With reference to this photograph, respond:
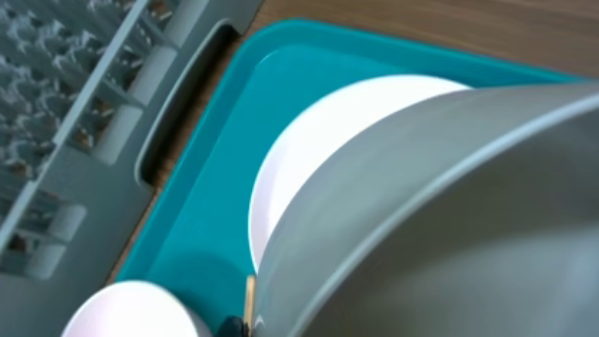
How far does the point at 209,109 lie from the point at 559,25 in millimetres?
252

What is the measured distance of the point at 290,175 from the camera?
334 millimetres

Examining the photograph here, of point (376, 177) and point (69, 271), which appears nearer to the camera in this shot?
point (376, 177)

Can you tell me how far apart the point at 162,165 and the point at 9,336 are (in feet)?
0.56

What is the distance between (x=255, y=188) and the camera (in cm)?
32.6

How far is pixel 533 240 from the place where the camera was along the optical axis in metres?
0.13

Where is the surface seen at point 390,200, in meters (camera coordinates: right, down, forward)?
(0.013, 0.005, 0.070)

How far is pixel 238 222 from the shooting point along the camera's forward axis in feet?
1.14

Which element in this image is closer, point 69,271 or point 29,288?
point 29,288

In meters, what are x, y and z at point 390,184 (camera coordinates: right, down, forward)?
(0.014, 0.003, 0.076)

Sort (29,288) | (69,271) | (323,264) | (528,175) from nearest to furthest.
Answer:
(323,264), (528,175), (29,288), (69,271)

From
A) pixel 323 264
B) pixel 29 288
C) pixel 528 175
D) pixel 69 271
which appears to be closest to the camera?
pixel 323 264

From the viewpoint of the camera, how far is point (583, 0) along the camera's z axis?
12.82 inches

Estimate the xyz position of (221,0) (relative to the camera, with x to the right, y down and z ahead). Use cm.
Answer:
(-6.3, -13.3, 36.6)

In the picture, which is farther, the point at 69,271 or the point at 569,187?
the point at 69,271

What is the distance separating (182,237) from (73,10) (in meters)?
0.28

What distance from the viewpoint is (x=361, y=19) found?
14.77 inches

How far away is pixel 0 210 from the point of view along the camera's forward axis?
16.41 inches

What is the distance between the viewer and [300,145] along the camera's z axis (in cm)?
33.6

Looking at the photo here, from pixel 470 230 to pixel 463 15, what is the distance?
270 millimetres

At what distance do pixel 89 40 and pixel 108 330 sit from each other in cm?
29.0

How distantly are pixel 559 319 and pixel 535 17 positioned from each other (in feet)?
0.86

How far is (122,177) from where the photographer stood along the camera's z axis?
0.35m
